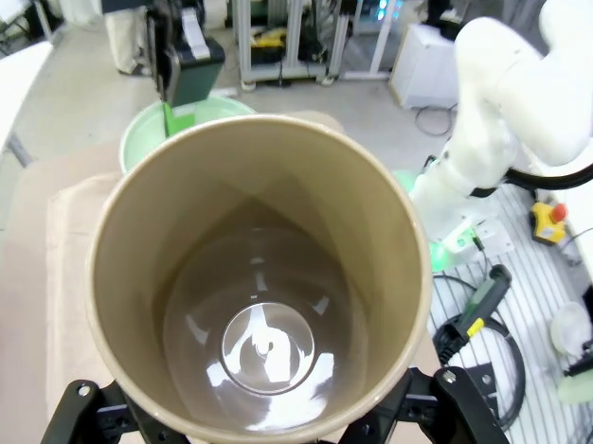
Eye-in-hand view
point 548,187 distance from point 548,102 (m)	0.134
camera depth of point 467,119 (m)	0.459
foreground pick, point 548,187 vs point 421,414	point 421,414
